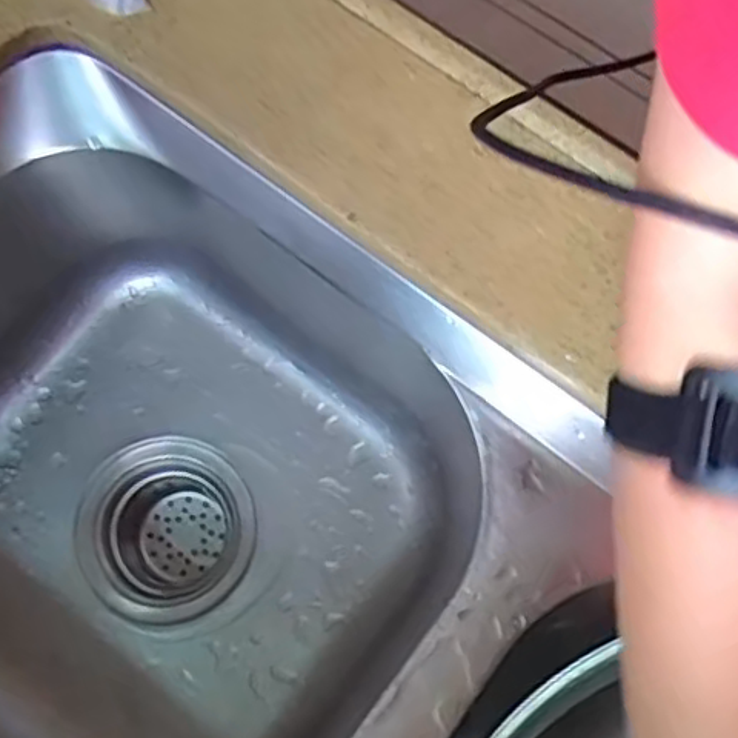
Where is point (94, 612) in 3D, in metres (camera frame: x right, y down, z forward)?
(-0.163, 0.145, 0.522)

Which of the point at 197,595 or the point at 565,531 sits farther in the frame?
the point at 197,595

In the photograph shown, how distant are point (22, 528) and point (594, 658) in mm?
343

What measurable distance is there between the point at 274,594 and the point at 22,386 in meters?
0.201

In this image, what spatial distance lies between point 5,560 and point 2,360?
4.72 inches

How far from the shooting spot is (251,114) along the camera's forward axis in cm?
38.8

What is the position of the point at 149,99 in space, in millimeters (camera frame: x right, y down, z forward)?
(-103, -126, 406)

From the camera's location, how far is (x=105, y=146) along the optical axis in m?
0.429

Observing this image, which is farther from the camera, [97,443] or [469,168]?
[97,443]

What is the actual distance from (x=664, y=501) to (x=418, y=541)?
28.1cm

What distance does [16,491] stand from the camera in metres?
0.533

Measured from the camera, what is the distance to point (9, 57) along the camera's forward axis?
40.5 centimetres

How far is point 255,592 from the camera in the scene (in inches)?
20.51

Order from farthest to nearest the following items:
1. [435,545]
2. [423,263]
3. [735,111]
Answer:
[435,545] > [423,263] > [735,111]

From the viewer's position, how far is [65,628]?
20.27 inches

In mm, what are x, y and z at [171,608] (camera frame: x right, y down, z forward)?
(-118, 143, 525)

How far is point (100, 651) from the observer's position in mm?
511

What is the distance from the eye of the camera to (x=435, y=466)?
1.676 feet

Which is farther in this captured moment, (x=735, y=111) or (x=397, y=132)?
(x=397, y=132)

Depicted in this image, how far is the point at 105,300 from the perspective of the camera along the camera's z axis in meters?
0.545

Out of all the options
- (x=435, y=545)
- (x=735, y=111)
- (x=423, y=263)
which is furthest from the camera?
(x=435, y=545)

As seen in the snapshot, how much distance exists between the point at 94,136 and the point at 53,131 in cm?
2.0

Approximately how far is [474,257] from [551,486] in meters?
0.108
